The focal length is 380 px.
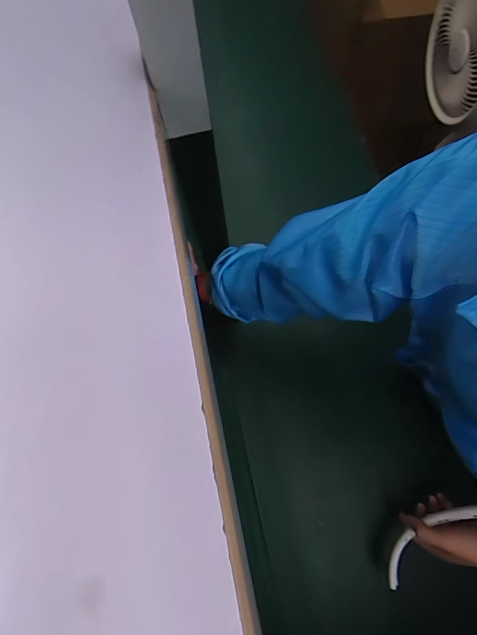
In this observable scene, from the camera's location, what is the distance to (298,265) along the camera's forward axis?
0.37 metres

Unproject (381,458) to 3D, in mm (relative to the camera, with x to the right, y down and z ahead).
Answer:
(253, 247, 671)

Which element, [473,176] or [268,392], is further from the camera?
[268,392]

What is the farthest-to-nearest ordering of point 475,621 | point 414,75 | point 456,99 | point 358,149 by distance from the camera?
point 358,149 → point 414,75 → point 456,99 → point 475,621

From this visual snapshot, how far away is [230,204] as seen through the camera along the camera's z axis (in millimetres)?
1585

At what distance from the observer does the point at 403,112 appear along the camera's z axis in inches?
48.22

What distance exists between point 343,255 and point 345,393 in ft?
1.41

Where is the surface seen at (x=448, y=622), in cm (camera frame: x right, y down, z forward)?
(31.4, 45.4, 57.3)

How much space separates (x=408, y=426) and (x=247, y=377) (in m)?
0.30

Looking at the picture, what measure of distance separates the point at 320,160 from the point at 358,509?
1.15 metres

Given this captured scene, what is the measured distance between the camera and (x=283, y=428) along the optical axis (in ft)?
2.31

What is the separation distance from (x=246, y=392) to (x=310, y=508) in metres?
0.22

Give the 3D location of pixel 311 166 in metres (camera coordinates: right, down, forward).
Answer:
(0.268, -0.556, 1.370)

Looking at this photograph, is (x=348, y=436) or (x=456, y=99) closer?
(x=348, y=436)

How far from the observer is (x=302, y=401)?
2.321ft

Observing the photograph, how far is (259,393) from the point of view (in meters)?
0.71

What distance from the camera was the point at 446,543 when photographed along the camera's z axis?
48.3 cm

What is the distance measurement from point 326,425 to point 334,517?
5.85 inches

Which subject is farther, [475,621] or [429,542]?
[475,621]

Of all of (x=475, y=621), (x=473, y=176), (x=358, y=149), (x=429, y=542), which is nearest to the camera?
(x=473, y=176)

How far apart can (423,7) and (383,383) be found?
1288mm

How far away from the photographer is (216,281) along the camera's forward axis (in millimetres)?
511

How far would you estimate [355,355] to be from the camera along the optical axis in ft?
2.25
